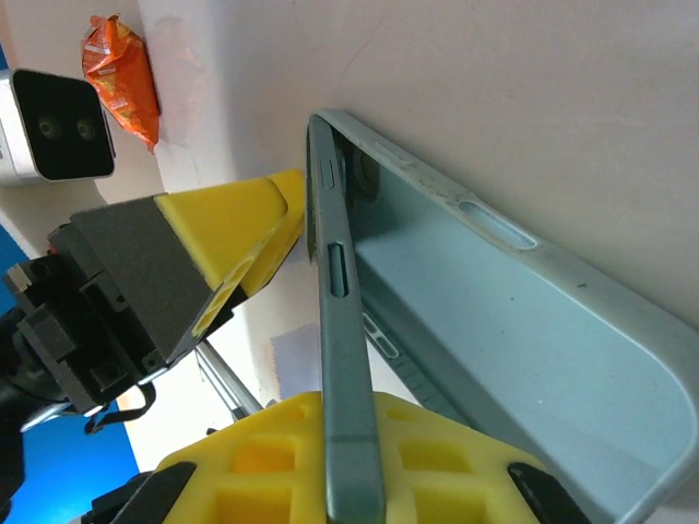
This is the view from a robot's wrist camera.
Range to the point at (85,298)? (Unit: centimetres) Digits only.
15.7
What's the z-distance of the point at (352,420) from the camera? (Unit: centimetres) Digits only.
6.6
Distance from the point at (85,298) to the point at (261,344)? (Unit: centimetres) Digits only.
19.5
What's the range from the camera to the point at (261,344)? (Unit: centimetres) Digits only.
34.3
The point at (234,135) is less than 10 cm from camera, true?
no
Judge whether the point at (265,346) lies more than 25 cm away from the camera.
yes
